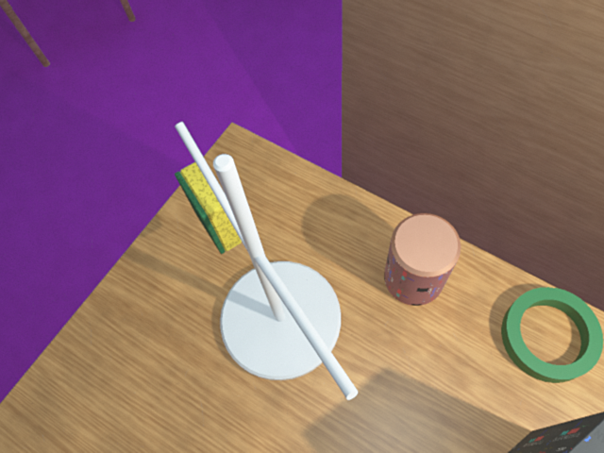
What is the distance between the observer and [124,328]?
0.66m

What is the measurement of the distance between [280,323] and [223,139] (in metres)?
0.29

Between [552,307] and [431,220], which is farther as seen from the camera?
[552,307]

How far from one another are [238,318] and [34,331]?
1.27 meters

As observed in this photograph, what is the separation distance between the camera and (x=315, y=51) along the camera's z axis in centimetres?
206.7

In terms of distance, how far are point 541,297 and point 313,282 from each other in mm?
268

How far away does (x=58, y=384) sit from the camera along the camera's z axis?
0.64 meters

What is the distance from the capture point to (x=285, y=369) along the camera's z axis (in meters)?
0.61

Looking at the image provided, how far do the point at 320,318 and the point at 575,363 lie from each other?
0.29 metres

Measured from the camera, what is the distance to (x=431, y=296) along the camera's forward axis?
62.2cm

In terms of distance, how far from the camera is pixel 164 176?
186.7 cm

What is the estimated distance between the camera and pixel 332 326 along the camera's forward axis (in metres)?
0.63

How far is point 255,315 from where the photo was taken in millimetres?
643

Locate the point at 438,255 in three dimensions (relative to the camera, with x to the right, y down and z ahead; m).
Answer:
(0.143, 0.030, 0.558)

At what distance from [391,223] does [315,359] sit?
0.20m

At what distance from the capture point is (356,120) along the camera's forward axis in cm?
121.6

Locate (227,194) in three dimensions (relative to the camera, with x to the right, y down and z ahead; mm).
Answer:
(-49, -21, 357)

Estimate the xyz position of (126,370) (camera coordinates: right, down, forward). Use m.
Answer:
(-0.206, 0.170, 0.639)

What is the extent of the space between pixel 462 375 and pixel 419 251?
16.4cm
